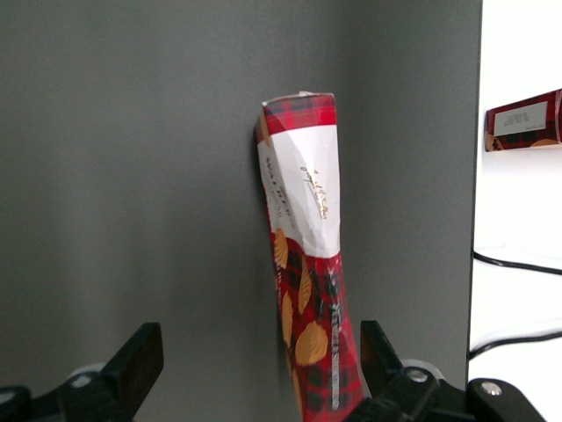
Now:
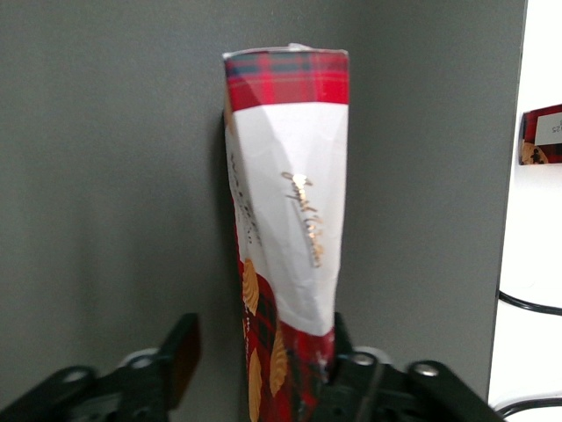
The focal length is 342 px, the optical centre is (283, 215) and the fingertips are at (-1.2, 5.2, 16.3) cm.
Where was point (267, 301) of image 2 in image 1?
[294, 253]
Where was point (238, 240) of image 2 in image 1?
[270, 217]
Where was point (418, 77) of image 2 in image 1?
[397, 91]
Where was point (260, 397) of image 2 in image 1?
[292, 321]
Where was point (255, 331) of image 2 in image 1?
[286, 279]
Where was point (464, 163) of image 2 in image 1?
[437, 153]
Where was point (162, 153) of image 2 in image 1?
[213, 159]
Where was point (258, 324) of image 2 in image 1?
[288, 273]
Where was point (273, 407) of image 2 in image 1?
[302, 320]
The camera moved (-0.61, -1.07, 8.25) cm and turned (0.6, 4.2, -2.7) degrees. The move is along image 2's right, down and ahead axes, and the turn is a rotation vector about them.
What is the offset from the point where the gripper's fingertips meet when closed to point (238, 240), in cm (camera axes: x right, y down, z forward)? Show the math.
Match in image 1: (270, 217)
Lens distortion: small
With the camera's turn undone = (270, 217) rotated by (-0.6, -4.2, 2.7) degrees = (245, 219)
Parallax in y = 219 − 240 = -21 px
Pixels from centre = 219 − 215 = 4 px
Depth = (focal length × move down − pixels from centre × move ahead) / parallax = (342 × (-1.07) − 4 × 8.25) / (-21) = (-365.94 − 33) / (-21) = -398.94 / (-21) = 19.0 cm
Right of the camera = (x − centre x) × depth / focal length = (238 − 283) × 19.0 / 342 = -2.5 cm
Down from the camera = (y − centre y) × depth / focal length = (240 − 215) × 19.0 / 342 = 1.4 cm
Offset = (right, down, depth) − fingertips = (-2.5, 1.4, 19.0) − (-1.2, 5.2, 16.3) = (-1.3, -3.8, 2.7) cm
If I closed now, would that point be between the fingertips? no
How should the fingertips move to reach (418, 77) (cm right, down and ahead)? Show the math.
Match in image 1: (397, 91)
Lens distortion: small
With the camera's turn undone = (397, 91) rotated by (-0.6, -4.2, 2.7) degrees = (375, 102)
Parallax in x = 375 − 418 = -43 px
Pixels from centre = 375 − 283 = 92 px
Depth = (focal length × move right − pixels from centre × move ahead) / parallax = (342 × (-0.61) − 92 × 8.25) / (-43) = (-208.62 − 759) / (-43) = -967.62 / (-43) = 22.5 cm
Right of the camera = (x − centre x) × depth / focal length = (418 − 283) × 22.5 / 342 = 8.9 cm
Down from the camera = (y − centre y) × depth / focal length = (77 − 215) × 22.5 / 342 = -9.1 cm
Offset = (right, down, depth) − fingertips = (8.9, -9.1, 22.5) − (-1.2, 5.2, 16.3) = (10.1, -14.3, 6.2) cm
If I closed now, would that point be between the fingertips? no
